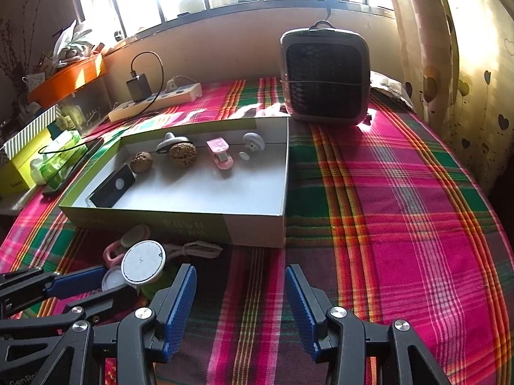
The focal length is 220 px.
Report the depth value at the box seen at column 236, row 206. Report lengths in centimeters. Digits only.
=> 19.7
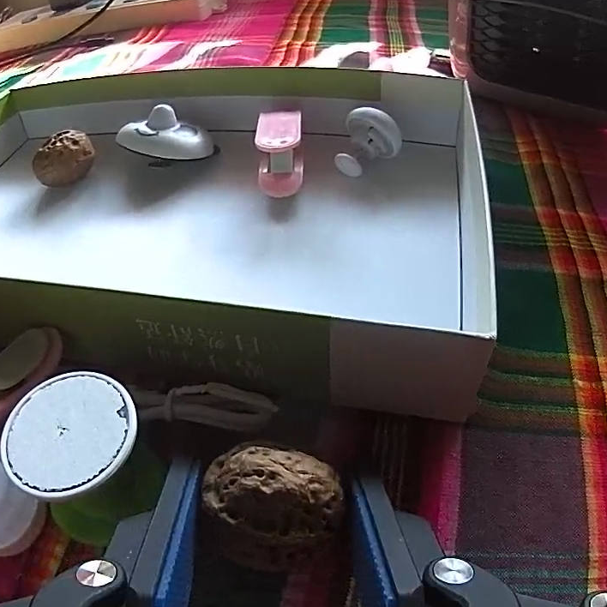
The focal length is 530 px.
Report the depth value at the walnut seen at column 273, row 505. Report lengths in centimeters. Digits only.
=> 10.3
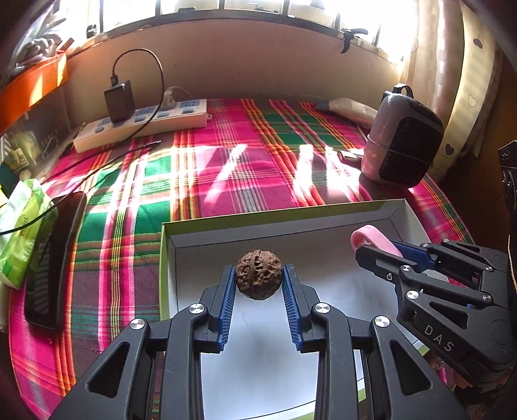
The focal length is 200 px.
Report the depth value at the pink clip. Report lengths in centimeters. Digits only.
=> 13.8
